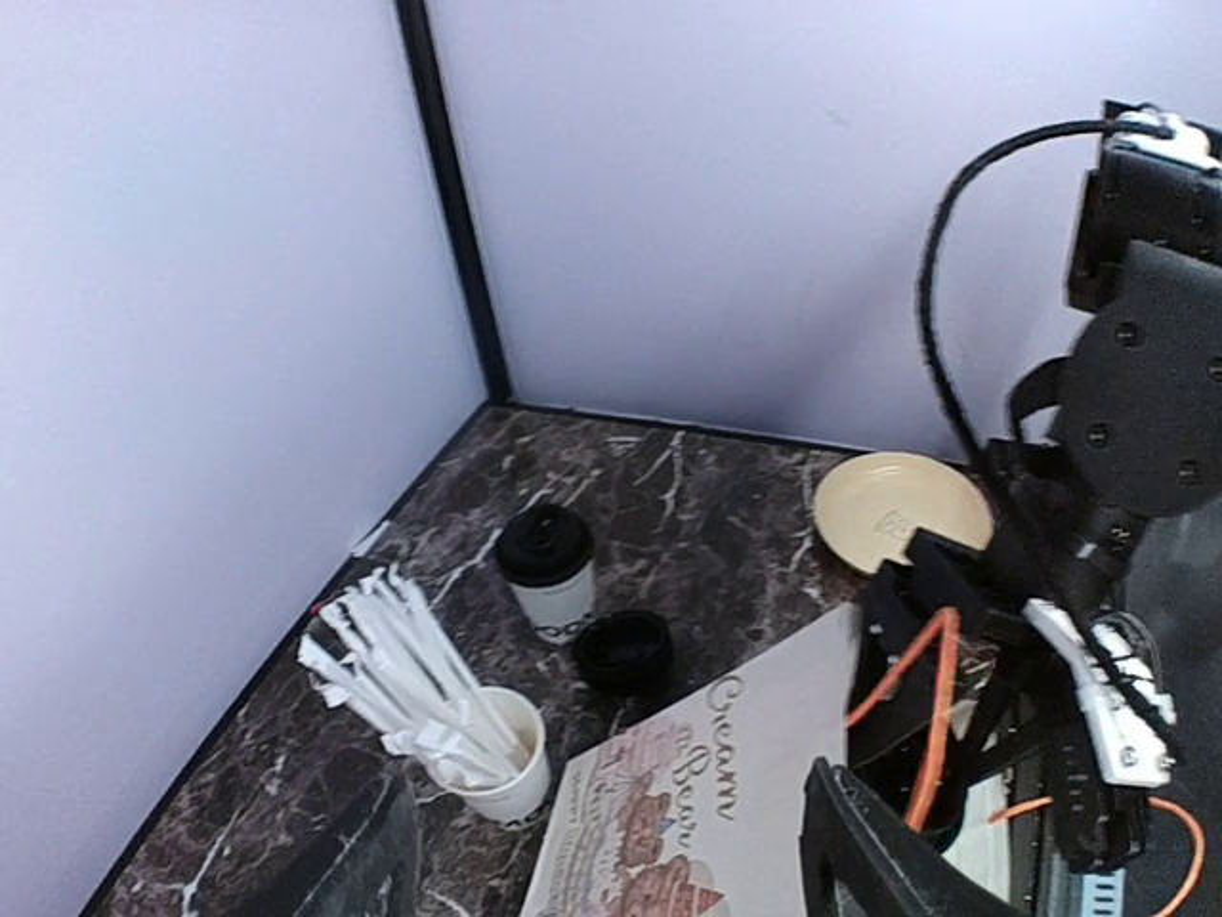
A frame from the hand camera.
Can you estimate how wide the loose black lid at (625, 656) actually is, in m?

The loose black lid at (625, 656): about 0.088 m.

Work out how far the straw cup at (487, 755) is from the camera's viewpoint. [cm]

Around 36.8 cm.

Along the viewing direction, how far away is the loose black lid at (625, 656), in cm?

Its depth is about 56.8 cm.

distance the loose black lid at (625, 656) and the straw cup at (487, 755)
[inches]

I get 8.7 in.

